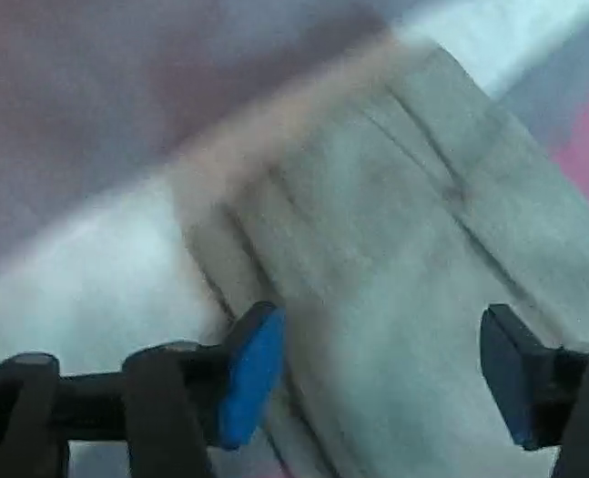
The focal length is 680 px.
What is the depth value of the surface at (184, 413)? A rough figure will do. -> The camera is 9 centimeters from the surface at (184, 413).
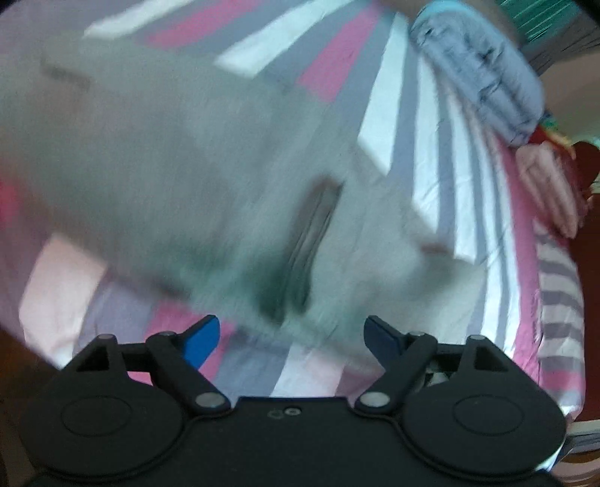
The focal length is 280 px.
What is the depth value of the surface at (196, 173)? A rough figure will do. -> The camera is 21 centimeters from the surface at (196, 173).
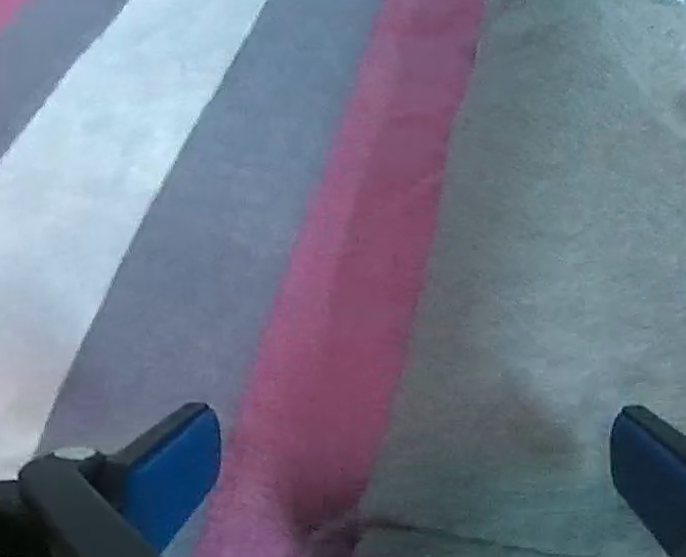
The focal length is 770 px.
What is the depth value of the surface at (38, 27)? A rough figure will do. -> The camera is 27 centimeters from the surface at (38, 27).
